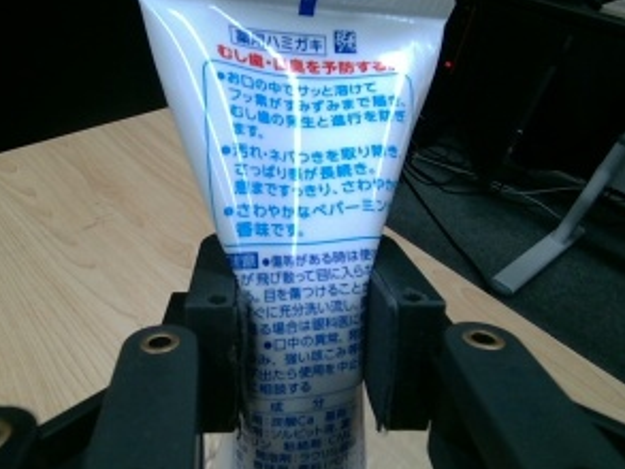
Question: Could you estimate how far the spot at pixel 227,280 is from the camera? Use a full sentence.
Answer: The camera sees the spot at pixel 227,280 at a depth of 8.0 cm.

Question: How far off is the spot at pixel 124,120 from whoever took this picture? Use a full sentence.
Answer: The spot at pixel 124,120 lies at roughly 52.2 cm from the camera.

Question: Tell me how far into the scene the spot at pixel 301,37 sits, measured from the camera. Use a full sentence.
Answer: The camera sees the spot at pixel 301,37 at a depth of 7.8 cm.

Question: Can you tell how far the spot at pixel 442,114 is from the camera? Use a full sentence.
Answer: The spot at pixel 442,114 has a depth from the camera of 190.3 cm.

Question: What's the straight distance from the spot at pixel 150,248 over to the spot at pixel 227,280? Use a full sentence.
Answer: The distance separating the spot at pixel 150,248 and the spot at pixel 227,280 is roughly 31.9 cm.

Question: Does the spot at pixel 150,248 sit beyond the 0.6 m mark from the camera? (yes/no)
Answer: No

